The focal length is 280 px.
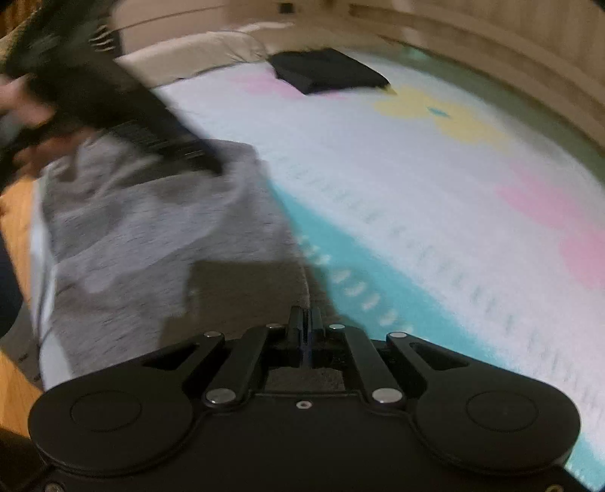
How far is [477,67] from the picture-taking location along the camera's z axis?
2.569ft

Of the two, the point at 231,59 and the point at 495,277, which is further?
the point at 231,59

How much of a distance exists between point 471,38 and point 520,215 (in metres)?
0.95

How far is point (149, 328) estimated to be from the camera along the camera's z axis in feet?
0.51

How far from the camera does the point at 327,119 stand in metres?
0.41

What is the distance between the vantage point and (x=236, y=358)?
7.3cm

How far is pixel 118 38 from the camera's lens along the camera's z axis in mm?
526

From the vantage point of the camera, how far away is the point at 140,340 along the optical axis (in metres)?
0.15

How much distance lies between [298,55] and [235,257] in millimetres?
639

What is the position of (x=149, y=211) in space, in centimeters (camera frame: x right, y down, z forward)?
(-13.4, -3.0, 21.2)

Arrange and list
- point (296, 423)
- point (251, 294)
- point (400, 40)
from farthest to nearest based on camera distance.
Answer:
point (400, 40) → point (251, 294) → point (296, 423)

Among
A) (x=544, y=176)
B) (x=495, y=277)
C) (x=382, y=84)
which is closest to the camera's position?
(x=495, y=277)

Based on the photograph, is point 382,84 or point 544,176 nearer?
point 544,176

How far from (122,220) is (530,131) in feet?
2.83

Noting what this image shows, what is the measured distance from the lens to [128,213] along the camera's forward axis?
208 millimetres

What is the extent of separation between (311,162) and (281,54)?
48.8 centimetres

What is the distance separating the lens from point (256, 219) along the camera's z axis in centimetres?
21.7

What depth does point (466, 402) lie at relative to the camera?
1.93 inches

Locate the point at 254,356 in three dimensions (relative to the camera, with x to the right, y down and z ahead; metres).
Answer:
(-0.015, 0.031, 0.075)

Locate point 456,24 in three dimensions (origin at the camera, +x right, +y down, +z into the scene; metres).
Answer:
(0.579, -0.863, 0.725)

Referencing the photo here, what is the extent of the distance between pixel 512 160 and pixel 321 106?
358 millimetres

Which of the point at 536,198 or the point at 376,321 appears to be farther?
the point at 536,198

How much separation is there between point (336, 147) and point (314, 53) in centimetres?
47.1
